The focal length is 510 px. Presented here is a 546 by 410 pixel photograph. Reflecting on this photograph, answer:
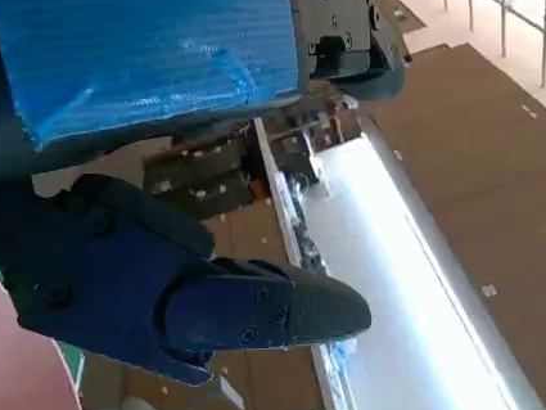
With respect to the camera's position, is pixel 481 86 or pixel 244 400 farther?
pixel 481 86

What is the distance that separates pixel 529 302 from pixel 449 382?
516 mm

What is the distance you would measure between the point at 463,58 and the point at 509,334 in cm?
211.7

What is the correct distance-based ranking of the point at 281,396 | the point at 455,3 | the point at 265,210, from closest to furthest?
the point at 281,396 → the point at 265,210 → the point at 455,3

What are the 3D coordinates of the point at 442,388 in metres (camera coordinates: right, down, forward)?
(0.730, 0.790, 2.130)

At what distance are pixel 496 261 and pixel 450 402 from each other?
626 millimetres

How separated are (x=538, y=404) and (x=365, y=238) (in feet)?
4.553

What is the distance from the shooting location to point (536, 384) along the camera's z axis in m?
1.673

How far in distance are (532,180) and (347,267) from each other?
1048 mm

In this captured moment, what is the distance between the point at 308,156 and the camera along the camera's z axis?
11.282 feet

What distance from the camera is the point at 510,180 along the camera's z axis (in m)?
2.379

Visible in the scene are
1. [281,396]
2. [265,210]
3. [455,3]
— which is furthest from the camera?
[455,3]

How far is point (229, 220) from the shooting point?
2704mm

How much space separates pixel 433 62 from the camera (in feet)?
11.111

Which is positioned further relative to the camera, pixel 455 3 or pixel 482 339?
pixel 455 3

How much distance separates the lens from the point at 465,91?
3.023 meters

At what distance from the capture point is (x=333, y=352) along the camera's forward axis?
2.247 meters

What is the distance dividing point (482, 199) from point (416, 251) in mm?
501

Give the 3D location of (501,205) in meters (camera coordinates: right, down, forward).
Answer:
(1.073, 0.000, 2.292)

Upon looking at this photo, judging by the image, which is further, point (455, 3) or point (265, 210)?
point (455, 3)

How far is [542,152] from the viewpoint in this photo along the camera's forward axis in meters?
2.443

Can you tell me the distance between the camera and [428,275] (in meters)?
2.575

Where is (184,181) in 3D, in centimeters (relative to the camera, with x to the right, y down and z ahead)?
(-53.3, -14.2, 310.0)
